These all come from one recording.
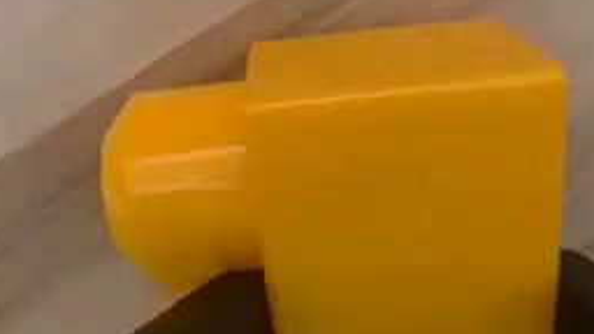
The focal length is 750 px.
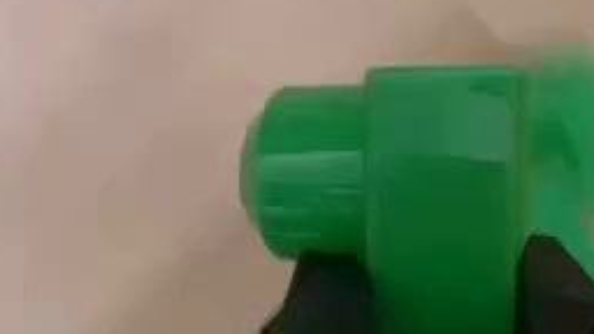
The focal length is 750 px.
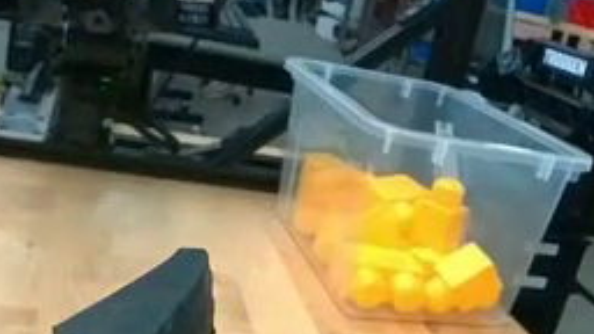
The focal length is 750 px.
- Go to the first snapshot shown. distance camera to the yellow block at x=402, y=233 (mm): 89
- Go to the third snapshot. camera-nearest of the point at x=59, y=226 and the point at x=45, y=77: point at x=59, y=226
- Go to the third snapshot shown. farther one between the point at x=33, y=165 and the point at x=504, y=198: point at x=33, y=165
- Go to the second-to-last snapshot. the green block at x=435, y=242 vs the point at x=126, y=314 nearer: green block at x=435, y=242
